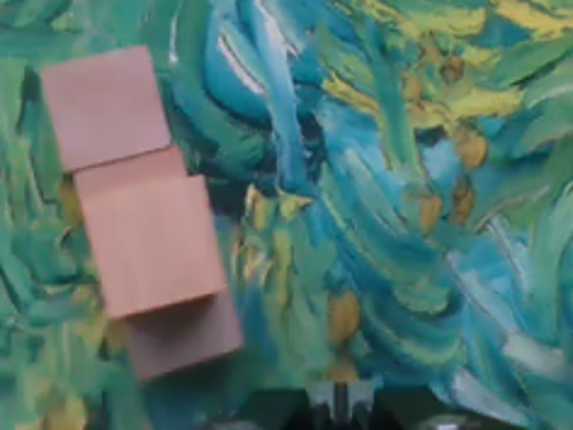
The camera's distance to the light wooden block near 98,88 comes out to 12.1 in.
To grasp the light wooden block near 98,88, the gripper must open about 1.2 in.
